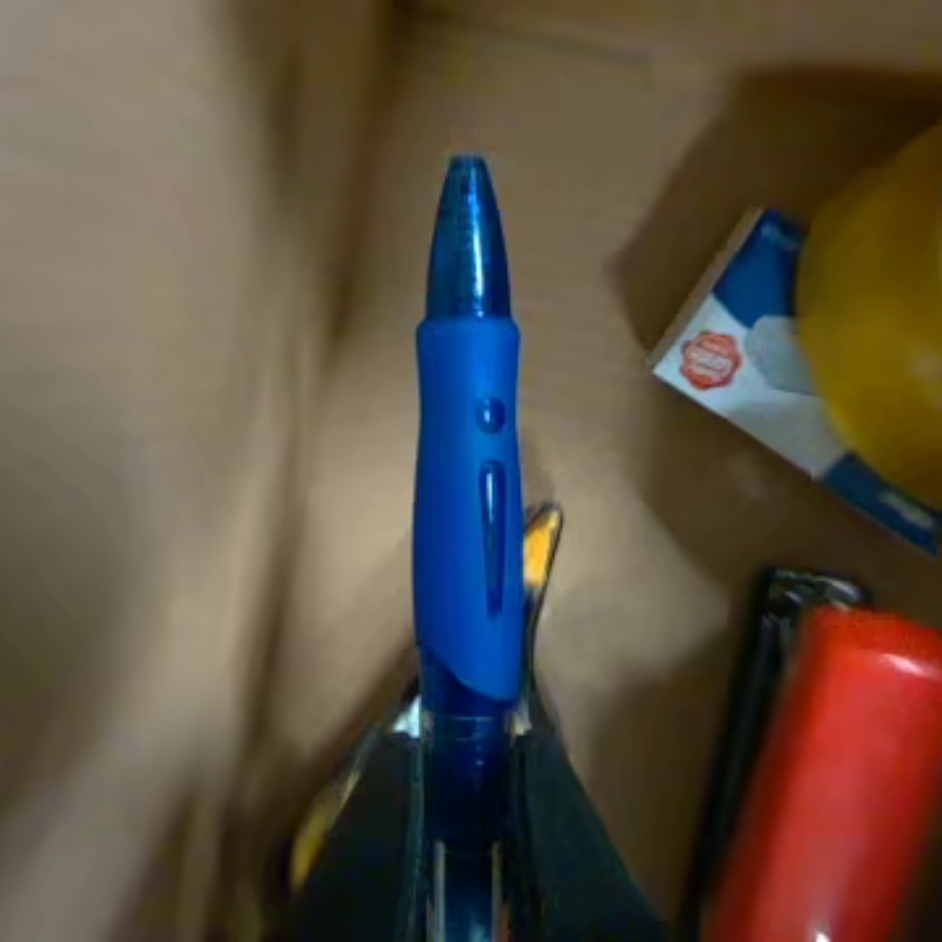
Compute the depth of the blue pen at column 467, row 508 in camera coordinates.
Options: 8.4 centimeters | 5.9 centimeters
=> 8.4 centimeters
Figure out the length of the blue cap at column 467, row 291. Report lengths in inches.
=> 0.7 inches
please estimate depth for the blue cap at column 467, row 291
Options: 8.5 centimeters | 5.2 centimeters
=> 8.5 centimeters
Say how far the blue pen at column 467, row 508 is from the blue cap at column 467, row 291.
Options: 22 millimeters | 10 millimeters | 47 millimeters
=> 22 millimeters
